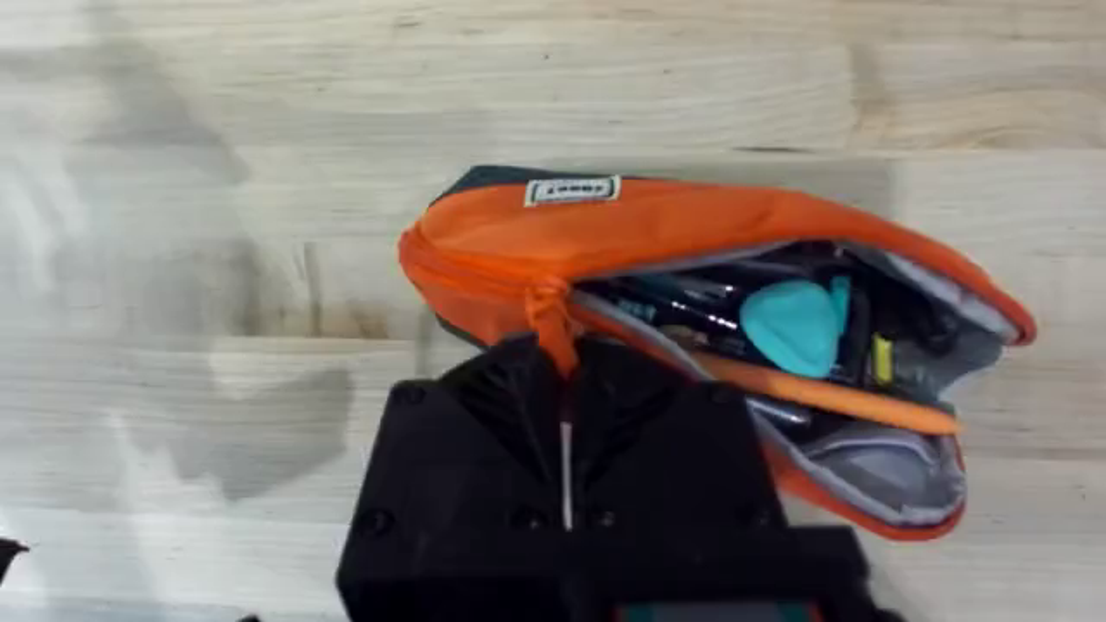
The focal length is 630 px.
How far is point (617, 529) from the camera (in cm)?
10.3
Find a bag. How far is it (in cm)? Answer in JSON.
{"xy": [531, 241], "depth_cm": 20.7}
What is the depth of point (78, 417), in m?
0.32
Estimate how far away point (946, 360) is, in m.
0.24
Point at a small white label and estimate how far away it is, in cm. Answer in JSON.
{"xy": [546, 190], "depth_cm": 23.1}
